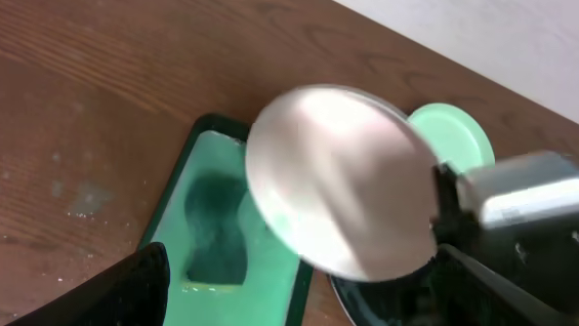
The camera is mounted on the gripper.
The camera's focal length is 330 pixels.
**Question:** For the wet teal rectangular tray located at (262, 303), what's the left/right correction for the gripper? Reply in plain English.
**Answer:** The side offset from the fingertips to the wet teal rectangular tray works out to 4.2 cm left.

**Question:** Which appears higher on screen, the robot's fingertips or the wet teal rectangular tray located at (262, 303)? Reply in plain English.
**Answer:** In the image, the robot's fingertips appear higher than the wet teal rectangular tray located at (262, 303).

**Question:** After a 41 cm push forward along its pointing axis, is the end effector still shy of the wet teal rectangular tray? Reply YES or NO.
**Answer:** NO

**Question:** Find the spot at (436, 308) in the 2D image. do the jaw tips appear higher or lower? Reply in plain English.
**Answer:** In the 2D image, the jaw tips appear higher than the spot at (436, 308).

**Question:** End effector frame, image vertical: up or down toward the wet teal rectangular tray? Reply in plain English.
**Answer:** In my own camera frame, to point at the wet teal rectangular tray I have to go down.

